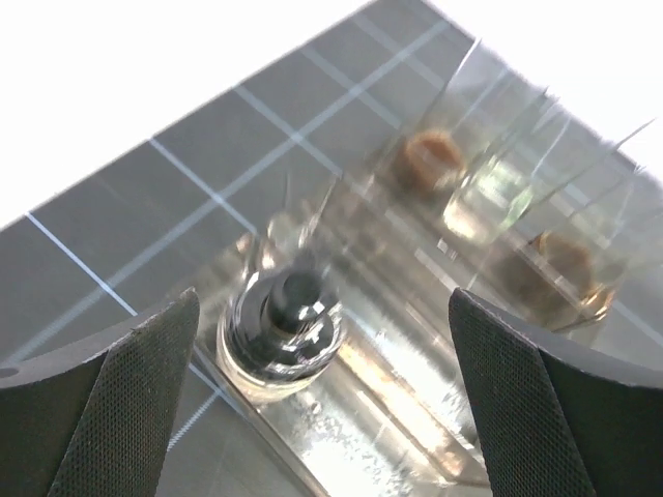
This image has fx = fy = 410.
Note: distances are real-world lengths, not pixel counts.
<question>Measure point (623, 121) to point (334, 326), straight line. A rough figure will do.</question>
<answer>60 centimetres</answer>
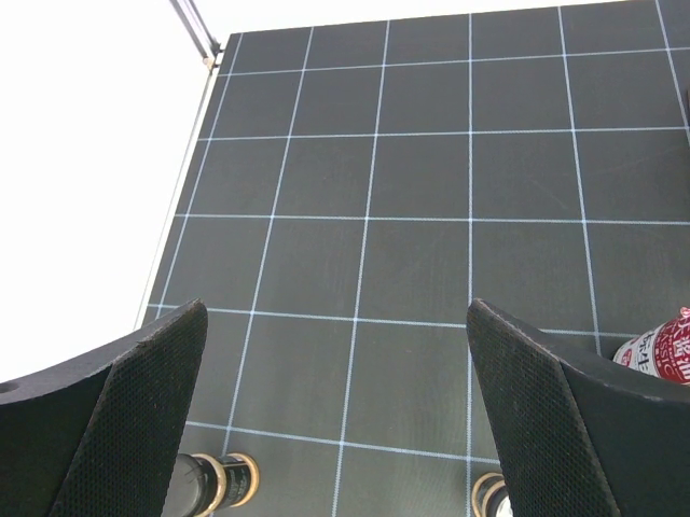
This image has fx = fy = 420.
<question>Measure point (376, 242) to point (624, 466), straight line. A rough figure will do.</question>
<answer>36 centimetres</answer>
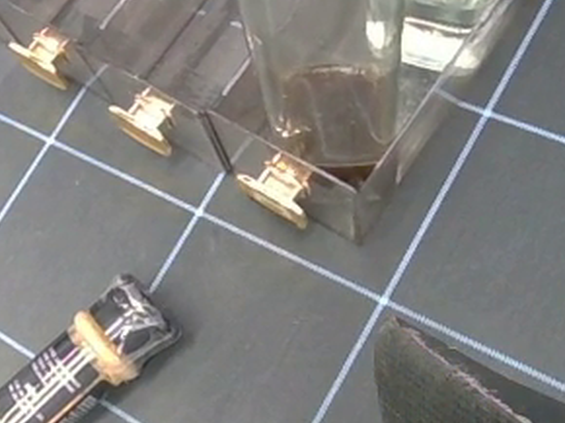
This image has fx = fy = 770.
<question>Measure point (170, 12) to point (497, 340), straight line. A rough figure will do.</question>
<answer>24 centimetres</answer>
